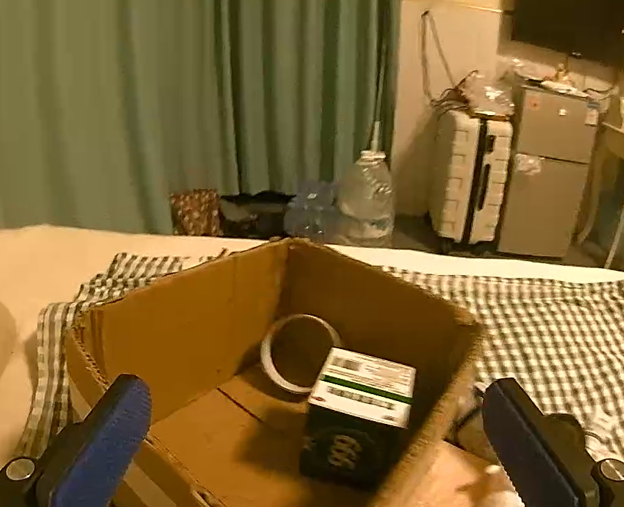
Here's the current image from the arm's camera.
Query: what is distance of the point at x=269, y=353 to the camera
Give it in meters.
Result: 0.44 meters or so.
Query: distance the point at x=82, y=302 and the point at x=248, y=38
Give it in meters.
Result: Around 1.88 meters, point to point.
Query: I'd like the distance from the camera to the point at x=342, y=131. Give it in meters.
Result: Its depth is about 2.15 meters.
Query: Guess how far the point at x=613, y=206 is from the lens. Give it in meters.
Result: Approximately 1.73 meters.
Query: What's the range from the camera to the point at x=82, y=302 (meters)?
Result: Estimated at 0.49 meters.
